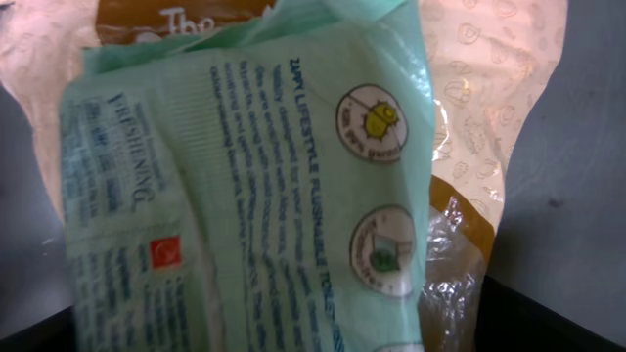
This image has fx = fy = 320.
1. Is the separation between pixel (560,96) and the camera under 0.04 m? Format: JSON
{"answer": false}
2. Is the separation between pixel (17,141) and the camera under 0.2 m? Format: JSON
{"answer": true}
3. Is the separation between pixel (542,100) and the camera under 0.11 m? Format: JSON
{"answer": true}
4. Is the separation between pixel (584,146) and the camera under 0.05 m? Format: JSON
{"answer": false}
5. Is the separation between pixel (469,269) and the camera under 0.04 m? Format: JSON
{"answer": false}
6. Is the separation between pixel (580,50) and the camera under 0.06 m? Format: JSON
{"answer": false}
